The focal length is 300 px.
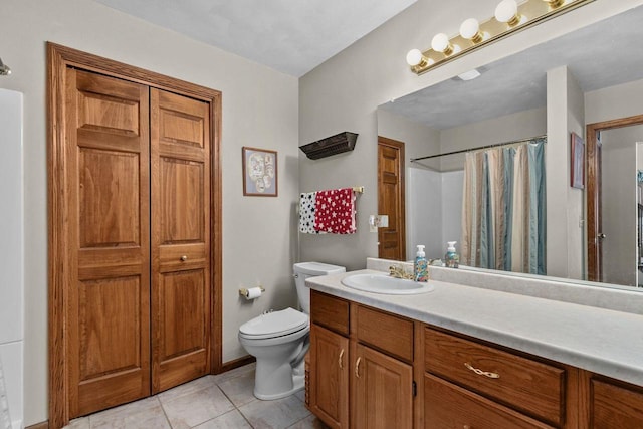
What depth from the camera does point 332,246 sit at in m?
2.44

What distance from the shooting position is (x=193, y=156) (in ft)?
7.28

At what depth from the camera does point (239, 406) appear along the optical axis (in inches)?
74.8

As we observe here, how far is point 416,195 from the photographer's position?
6.10ft

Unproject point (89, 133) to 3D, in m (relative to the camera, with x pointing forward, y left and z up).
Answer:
(1.83, 1.41, 0.50)

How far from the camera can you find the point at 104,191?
74.2 inches

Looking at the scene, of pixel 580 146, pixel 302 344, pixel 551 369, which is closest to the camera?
pixel 551 369

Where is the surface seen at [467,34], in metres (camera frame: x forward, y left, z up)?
(1.51, -0.73, 0.90)

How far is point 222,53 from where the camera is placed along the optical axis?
2.35m

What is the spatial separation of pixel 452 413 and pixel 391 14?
85.3 inches

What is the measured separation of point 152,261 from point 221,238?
1.60 feet

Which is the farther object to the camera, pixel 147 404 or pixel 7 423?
pixel 147 404

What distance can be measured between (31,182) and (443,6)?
2.48 metres

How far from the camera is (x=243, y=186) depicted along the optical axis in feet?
8.05

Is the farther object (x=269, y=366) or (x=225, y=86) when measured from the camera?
(x=225, y=86)

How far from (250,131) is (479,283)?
6.56 ft

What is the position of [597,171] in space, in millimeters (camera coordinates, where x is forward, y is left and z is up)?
(1211, -1113, 174)

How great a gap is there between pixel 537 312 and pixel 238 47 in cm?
249

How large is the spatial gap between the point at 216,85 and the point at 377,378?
2251 mm

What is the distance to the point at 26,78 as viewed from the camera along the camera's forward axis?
1.63m

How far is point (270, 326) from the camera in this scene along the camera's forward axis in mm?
2035

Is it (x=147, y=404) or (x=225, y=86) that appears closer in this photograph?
(x=147, y=404)

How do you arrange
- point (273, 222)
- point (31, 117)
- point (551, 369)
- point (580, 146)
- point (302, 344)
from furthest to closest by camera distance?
point (273, 222) → point (302, 344) → point (31, 117) → point (580, 146) → point (551, 369)
